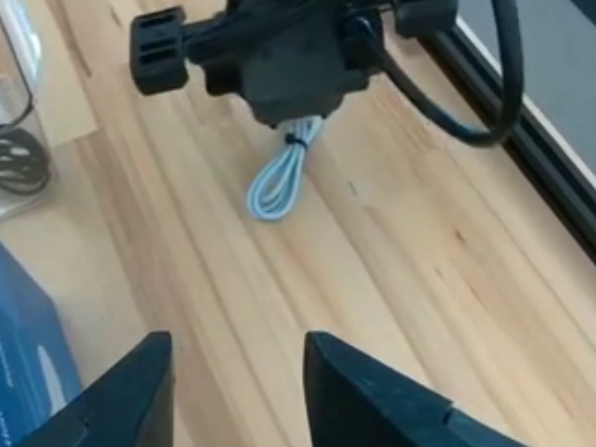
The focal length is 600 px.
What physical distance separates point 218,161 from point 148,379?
353mm

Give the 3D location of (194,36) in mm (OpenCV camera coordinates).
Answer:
(-59, -105, 335)

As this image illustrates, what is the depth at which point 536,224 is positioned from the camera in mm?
420

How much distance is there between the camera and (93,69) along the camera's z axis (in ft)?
1.495

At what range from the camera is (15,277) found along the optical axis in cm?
28.5

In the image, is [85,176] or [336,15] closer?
[336,15]

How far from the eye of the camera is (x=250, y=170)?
424 mm

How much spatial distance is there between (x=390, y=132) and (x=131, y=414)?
15.55 inches

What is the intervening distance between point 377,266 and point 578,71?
1390 mm

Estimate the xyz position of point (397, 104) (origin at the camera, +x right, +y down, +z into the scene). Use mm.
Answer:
(69, -85, 457)

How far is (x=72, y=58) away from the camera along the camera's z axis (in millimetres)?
460

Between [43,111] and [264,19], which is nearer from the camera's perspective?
[264,19]

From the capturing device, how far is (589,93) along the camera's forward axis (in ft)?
5.112

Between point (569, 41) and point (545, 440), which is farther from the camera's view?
point (569, 41)

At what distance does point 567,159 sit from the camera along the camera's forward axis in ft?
1.381

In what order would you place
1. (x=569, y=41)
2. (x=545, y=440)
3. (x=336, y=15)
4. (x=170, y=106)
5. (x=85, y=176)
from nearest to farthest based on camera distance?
1. (x=336, y=15)
2. (x=545, y=440)
3. (x=85, y=176)
4. (x=170, y=106)
5. (x=569, y=41)

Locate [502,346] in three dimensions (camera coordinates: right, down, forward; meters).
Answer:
(0.119, 0.074, 0.380)

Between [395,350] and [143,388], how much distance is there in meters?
0.310

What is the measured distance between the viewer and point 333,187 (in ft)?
1.384

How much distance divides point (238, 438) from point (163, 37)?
234mm

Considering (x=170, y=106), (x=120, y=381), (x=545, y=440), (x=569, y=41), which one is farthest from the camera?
(x=569, y=41)

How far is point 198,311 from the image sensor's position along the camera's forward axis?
373 mm

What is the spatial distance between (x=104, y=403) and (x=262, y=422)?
0.289m
